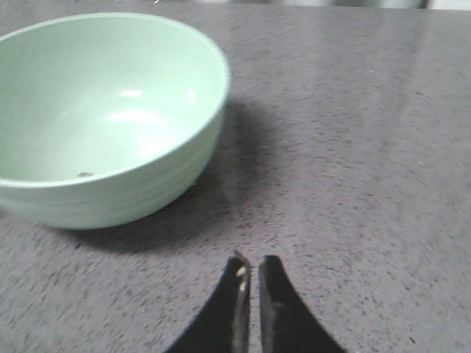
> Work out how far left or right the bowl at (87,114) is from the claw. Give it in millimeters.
140 left
